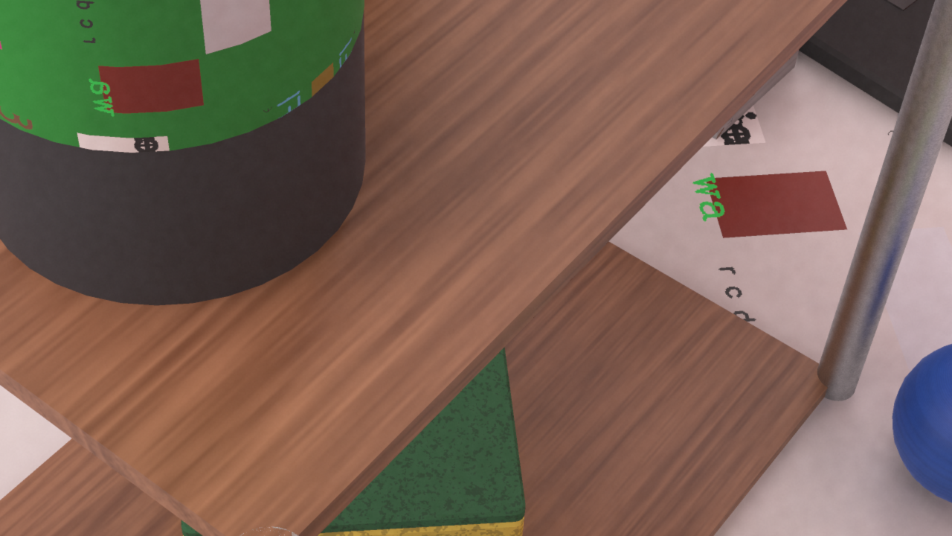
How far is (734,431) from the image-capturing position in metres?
0.594

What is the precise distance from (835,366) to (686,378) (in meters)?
0.053

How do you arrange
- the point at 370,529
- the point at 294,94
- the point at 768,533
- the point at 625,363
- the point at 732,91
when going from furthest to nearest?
the point at 625,363 → the point at 768,533 → the point at 370,529 → the point at 732,91 → the point at 294,94

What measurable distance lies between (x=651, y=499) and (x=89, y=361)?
1.010 ft

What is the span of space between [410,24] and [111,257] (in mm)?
96

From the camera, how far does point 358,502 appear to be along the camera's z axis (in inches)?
21.11

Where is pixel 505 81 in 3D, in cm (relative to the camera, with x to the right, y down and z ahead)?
(0.6, -3.9, 35.4)

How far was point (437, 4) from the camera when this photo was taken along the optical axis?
369 mm

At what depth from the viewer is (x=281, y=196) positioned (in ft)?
0.987

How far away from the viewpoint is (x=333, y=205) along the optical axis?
0.317 meters

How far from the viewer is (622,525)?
22.29 inches

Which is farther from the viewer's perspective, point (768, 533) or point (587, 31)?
point (768, 533)

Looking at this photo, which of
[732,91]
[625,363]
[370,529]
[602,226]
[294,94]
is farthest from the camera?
[625,363]

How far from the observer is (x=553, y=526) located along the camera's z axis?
1.854 ft

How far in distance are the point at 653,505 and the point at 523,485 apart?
0.045m

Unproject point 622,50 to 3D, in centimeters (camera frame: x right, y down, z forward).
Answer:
(3.2, -4.7, 36.2)

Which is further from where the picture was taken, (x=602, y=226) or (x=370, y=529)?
(x=370, y=529)

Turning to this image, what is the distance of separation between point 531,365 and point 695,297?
7.1cm

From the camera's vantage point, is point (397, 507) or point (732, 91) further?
point (397, 507)

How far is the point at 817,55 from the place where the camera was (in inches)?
28.64

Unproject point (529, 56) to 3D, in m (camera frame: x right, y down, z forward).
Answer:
(0.012, -0.045, 0.359)

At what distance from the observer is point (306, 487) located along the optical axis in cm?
28.5

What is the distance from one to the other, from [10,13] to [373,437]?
93 millimetres
